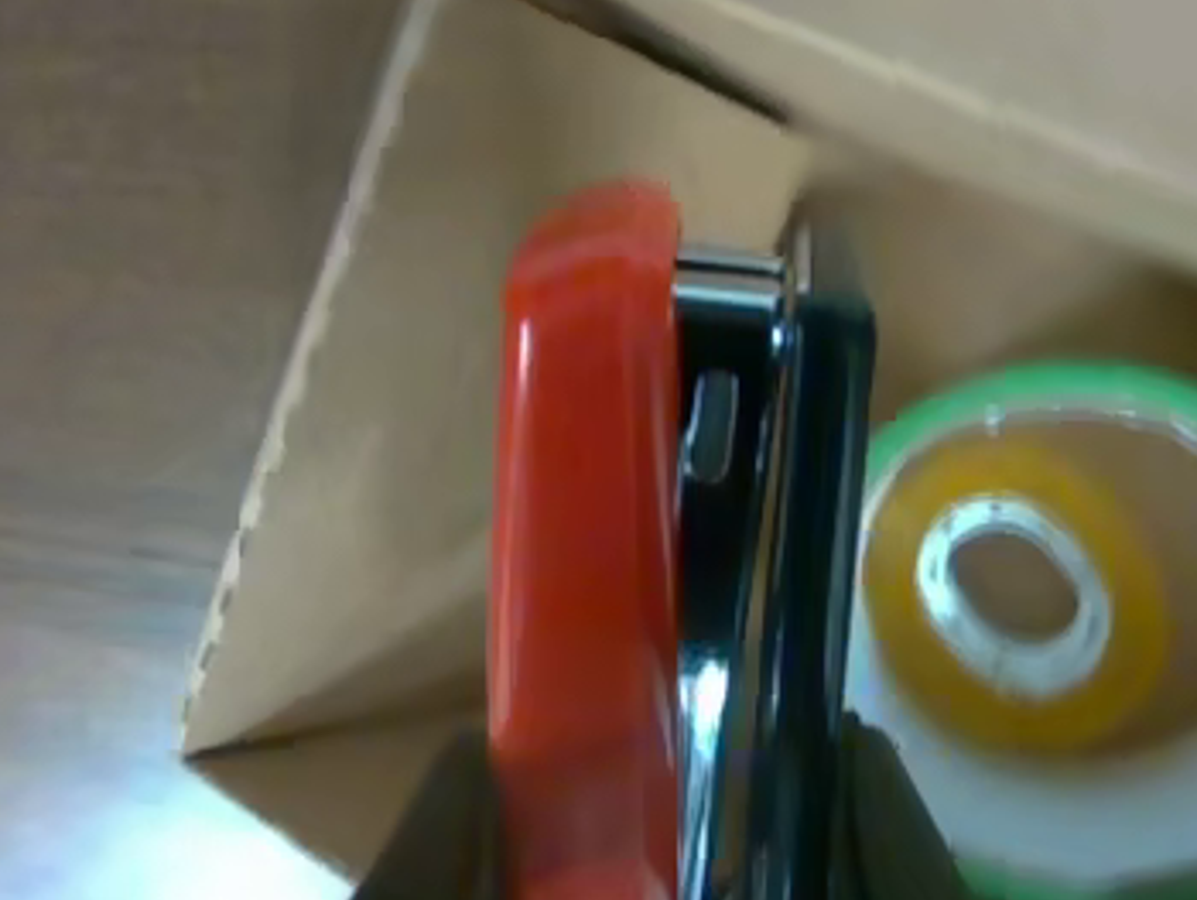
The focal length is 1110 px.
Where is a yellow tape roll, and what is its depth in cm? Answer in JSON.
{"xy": [993, 477], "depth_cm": 20.8}
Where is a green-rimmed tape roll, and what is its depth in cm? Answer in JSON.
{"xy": [1143, 836], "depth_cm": 18.4}
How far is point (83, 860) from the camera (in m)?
0.32
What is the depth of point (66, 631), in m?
0.32
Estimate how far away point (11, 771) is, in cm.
33.0
